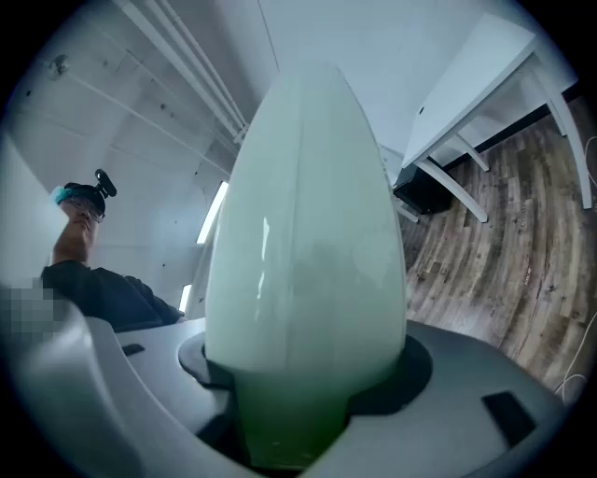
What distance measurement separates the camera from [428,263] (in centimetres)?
98.6

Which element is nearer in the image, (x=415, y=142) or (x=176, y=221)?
(x=415, y=142)

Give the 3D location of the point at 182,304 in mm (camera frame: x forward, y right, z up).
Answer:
(2259, -2439, -1356)

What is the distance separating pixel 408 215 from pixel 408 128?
0.95 metres

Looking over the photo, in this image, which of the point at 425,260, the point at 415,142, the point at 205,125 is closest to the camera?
the point at 415,142

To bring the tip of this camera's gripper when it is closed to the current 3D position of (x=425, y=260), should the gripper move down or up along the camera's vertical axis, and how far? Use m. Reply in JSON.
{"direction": "down", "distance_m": 0.146}

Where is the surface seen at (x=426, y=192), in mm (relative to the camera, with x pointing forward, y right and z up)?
(1001, 1162, 428)

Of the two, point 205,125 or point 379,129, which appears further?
point 205,125

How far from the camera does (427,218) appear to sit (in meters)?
1.24

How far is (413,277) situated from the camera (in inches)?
43.30

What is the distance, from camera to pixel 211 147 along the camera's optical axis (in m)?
2.16

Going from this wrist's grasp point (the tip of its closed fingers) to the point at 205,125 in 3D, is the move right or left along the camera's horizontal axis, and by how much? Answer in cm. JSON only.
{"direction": "left", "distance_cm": 166.0}

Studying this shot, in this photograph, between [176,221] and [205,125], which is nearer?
[205,125]

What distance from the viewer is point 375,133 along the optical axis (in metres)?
1.29

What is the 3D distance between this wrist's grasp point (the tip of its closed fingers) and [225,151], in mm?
3427

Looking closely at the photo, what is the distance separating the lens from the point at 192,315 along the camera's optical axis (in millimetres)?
2813

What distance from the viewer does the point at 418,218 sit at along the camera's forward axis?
1414 millimetres

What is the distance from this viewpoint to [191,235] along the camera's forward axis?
8.890 feet

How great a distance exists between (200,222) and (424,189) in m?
3.83

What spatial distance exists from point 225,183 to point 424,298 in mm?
2935

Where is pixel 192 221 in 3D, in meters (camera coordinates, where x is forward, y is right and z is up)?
(2.601, -2.320, 0.381)

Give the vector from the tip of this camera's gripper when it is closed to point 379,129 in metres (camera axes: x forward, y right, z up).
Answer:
(1.098, 0.882, 1.273)

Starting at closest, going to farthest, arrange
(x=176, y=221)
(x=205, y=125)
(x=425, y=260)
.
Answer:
(x=425, y=260) → (x=205, y=125) → (x=176, y=221)

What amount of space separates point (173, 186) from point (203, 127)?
1177 mm

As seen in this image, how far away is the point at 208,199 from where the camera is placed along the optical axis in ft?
8.88

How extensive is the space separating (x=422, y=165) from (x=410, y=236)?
1.11m

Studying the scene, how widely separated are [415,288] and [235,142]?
2795mm
